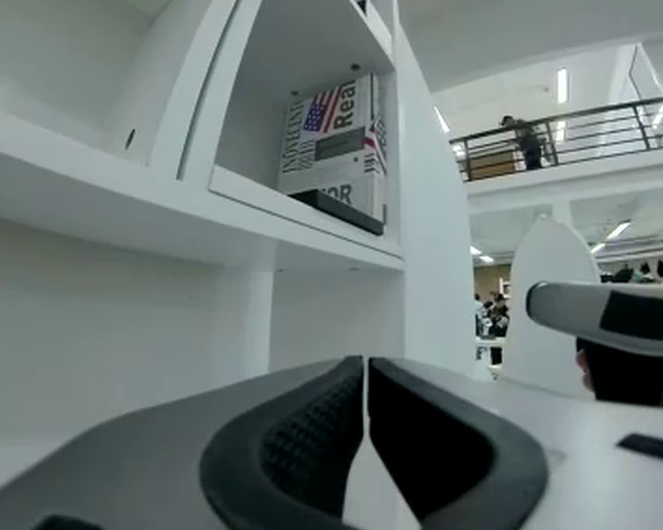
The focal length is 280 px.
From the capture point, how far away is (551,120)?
9.969ft

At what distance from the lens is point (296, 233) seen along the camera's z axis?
0.195 m

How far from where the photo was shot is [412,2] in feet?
9.718

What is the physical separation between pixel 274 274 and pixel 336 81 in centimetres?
34.7

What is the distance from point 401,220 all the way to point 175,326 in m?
0.348

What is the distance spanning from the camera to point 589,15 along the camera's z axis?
2.155 m

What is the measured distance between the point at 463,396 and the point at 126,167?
0.502ft

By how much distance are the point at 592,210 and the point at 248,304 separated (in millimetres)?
4436

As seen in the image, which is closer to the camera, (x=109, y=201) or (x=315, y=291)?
(x=109, y=201)

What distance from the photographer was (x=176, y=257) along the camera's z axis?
373mm

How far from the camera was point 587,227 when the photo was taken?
125.83 inches

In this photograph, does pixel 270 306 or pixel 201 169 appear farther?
pixel 270 306

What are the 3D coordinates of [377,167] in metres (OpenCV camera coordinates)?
(0.058, -0.125, 0.344)

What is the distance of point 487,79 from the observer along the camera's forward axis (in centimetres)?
375.7

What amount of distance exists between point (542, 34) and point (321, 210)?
17.397ft

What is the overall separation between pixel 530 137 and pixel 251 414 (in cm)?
460.1

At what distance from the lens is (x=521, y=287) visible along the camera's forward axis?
137.1 cm

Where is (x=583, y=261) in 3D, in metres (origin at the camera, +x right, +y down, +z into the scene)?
(1.110, 0.022, 0.983)

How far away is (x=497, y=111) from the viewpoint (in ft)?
13.392

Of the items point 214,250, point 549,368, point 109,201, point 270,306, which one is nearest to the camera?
point 109,201

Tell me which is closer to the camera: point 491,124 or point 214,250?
point 214,250

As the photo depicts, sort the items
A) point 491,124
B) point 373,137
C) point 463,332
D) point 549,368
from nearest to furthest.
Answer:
point 373,137 → point 549,368 → point 463,332 → point 491,124

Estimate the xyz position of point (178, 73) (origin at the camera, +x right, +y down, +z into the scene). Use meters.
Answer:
(-0.083, -0.096, 0.119)
